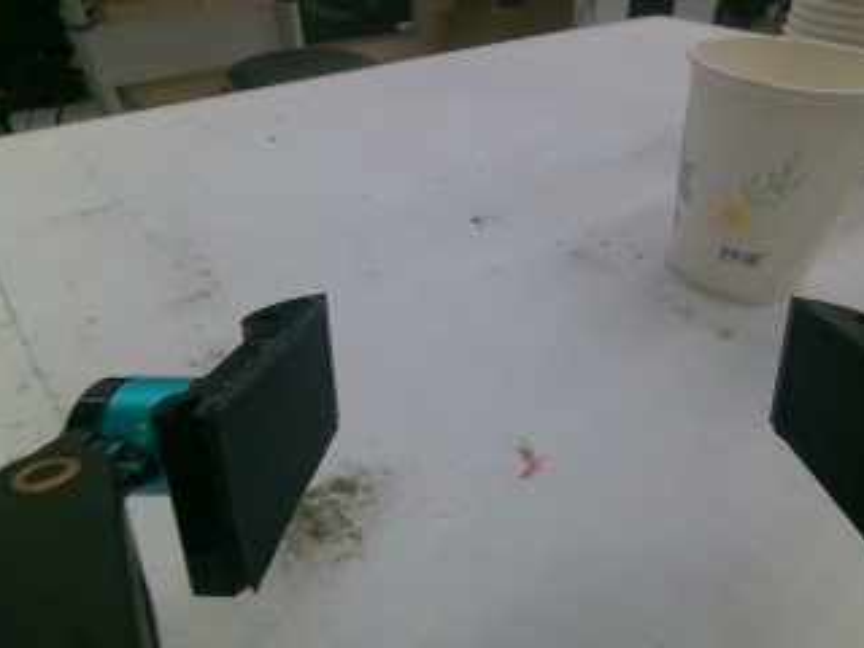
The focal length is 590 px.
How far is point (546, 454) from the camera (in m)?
0.161
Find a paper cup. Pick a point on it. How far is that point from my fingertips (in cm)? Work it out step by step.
Where the fingertips would meet: at (552, 363), depth ≈ 11.4 cm
Paper cup: at (795, 101), depth ≈ 17.1 cm
Ahead = object depth − fingertip depth = 17.1 − 11.4 = 5.7 cm
Right of the fingertips ≈ 7.7 cm
Down from the fingertips ≈ -7.3 cm
Distance = √(ahead² + right² + down²) = √(5.7² + 7.7² + (-7.3)²) = 12.0 cm
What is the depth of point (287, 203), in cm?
27.9
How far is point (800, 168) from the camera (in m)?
0.185
